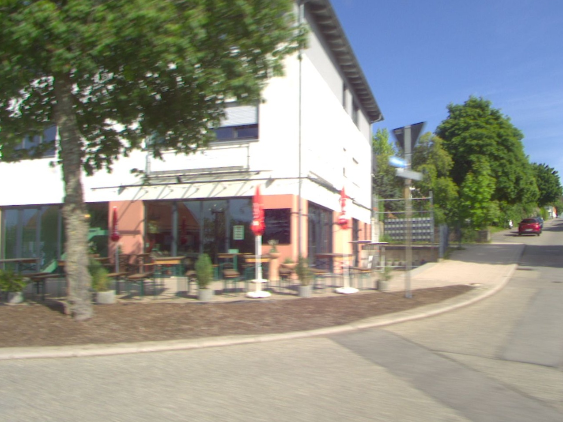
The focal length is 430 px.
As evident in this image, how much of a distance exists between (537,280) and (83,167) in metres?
11.0

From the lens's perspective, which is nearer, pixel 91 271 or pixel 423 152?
pixel 91 271

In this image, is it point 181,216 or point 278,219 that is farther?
point 181,216

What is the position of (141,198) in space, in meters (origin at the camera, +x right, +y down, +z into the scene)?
(-4.57, -0.38, 14.90)

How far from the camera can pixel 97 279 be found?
27.9 ft

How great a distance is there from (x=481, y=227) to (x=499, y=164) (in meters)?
8.51

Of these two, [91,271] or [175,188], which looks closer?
[91,271]

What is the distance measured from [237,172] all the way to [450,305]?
7847 mm

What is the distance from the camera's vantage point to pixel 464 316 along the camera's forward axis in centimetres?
728

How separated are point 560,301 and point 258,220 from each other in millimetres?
6322

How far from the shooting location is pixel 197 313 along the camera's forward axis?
24.5 feet

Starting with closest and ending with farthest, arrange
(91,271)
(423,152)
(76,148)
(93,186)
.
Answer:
1. (76,148)
2. (91,271)
3. (93,186)
4. (423,152)

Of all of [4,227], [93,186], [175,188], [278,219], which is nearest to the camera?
[278,219]

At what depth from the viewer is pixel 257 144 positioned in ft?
44.4

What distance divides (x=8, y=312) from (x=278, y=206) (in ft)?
23.9

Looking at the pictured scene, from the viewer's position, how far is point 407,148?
8.79 metres

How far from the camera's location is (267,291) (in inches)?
377

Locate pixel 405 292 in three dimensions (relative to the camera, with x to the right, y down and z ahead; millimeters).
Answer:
(2710, 1702, 9220)

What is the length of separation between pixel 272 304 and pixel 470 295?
4.27 metres

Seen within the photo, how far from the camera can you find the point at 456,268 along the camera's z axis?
46.0ft

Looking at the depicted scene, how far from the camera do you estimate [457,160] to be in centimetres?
3365

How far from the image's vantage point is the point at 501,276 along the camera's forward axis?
1173 cm

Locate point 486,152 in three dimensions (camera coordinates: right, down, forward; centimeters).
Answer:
(1580, -436, 3230)
